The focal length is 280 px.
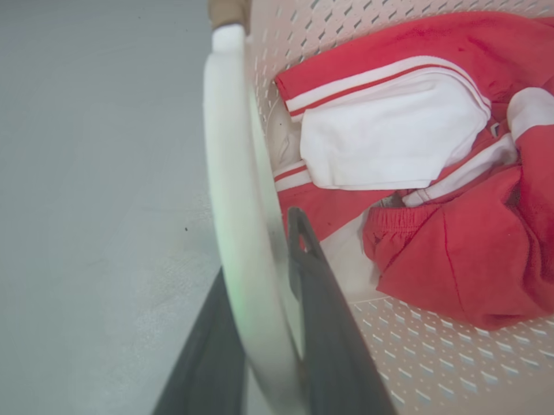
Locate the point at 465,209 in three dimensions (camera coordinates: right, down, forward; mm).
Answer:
(129, 1, 188)

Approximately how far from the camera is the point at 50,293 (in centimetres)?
27.0

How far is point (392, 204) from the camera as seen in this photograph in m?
0.233

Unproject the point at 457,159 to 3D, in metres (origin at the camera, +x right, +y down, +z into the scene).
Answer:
(0.134, -0.036, 0.205)

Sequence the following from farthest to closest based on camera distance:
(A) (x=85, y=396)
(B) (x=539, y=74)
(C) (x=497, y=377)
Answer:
(A) (x=85, y=396) > (B) (x=539, y=74) > (C) (x=497, y=377)

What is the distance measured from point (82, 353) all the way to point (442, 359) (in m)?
0.308

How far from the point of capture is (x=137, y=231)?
0.271 metres

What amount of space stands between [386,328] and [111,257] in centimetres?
24.9

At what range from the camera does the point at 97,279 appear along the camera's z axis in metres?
0.272

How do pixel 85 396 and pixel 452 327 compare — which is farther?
pixel 85 396

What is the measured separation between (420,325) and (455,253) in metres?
0.058

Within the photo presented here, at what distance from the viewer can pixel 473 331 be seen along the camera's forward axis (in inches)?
7.31

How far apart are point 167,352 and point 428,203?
0.881ft

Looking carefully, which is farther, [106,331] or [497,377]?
[106,331]

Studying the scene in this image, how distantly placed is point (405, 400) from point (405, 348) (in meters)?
0.041

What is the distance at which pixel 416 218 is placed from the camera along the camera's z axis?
0.674 ft

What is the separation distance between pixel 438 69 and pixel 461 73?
20 mm

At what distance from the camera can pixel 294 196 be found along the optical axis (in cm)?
22.5

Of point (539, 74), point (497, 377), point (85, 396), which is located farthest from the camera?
point (85, 396)

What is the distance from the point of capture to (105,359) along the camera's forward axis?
0.274 meters

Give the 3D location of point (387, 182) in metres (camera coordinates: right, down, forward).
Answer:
(0.081, -0.018, 0.204)

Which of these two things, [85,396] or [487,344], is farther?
[85,396]

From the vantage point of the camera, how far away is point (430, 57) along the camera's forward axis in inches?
7.60
